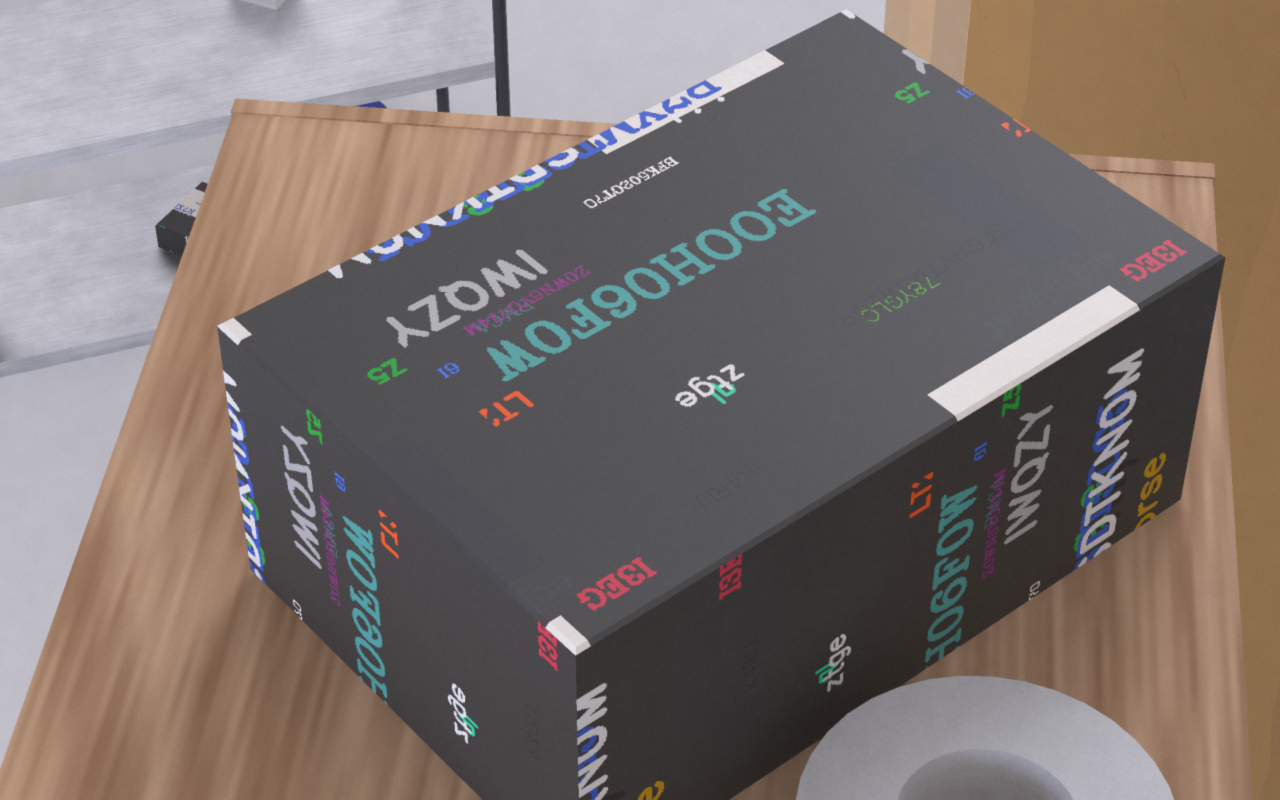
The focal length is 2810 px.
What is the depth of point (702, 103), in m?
0.557
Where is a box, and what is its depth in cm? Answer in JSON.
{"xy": [717, 421], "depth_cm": 49.0}
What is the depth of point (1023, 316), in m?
0.510
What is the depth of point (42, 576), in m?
2.165
